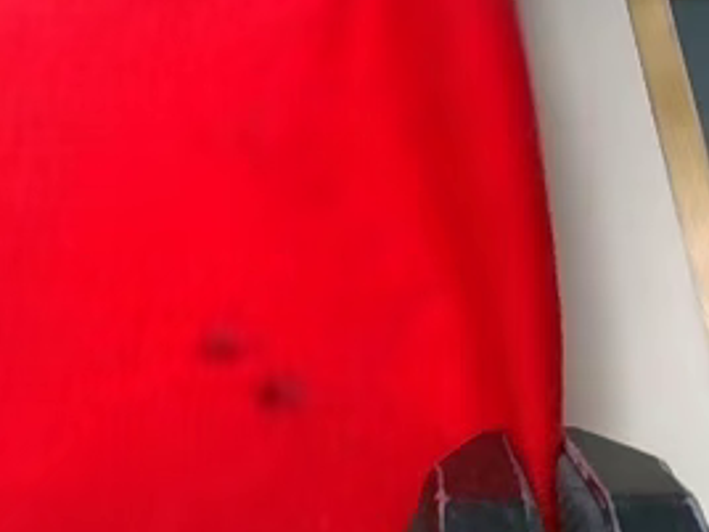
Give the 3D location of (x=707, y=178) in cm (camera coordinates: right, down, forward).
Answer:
(5.0, -1.2, 14.7)

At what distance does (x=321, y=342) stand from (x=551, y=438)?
0.04 meters

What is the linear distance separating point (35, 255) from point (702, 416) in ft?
0.30

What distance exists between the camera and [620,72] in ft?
0.54

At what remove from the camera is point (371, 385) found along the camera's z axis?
0.399 feet

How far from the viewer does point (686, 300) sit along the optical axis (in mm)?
133

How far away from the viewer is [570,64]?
0.551 feet

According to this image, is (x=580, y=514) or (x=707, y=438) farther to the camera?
(x=707, y=438)

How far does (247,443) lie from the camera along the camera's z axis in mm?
120

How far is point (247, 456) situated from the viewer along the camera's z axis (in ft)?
0.39

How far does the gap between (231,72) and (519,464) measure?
0.10 meters

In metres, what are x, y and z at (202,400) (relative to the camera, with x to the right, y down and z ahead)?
(-0.018, 0.016, 0.126)

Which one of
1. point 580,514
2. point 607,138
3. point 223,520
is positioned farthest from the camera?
point 607,138

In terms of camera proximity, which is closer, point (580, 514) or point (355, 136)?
point (580, 514)

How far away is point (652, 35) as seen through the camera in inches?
6.59

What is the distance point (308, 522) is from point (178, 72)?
0.08 m

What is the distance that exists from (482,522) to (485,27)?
0.267ft

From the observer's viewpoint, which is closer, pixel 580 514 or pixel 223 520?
pixel 580 514

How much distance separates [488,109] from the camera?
0.13m

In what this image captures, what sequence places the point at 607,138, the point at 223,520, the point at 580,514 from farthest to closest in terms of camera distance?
the point at 607,138 → the point at 223,520 → the point at 580,514

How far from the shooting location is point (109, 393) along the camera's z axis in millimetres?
130

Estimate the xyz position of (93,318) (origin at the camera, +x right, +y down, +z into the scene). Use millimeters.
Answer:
(-34, 7, 139)
